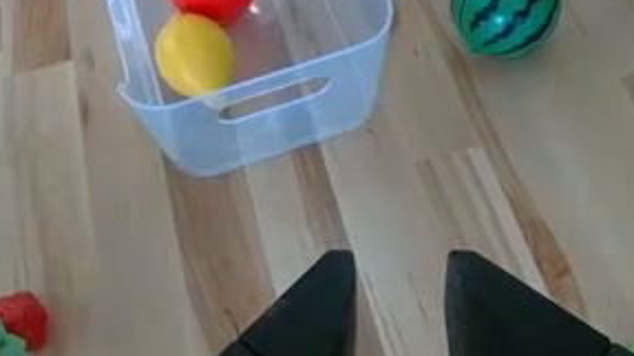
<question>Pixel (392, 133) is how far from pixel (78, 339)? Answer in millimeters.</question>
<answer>199</answer>
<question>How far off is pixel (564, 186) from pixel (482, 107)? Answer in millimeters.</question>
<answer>66</answer>
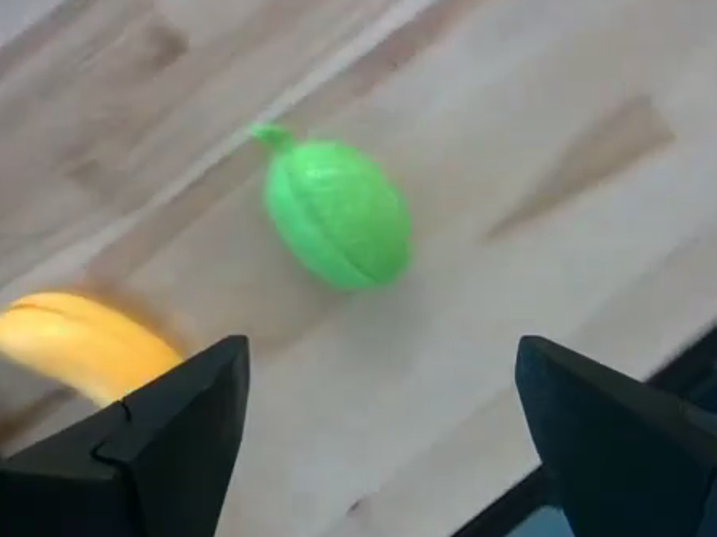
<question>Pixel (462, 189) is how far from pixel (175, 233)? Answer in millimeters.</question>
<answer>135</answer>
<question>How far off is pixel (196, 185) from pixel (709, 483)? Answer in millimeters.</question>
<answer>211</answer>
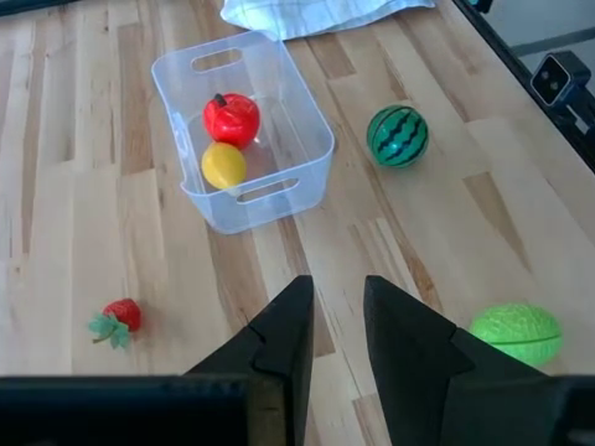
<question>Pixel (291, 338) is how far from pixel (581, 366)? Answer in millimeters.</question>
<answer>355</answer>
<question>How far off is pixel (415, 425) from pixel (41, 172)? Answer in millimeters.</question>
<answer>511</answer>
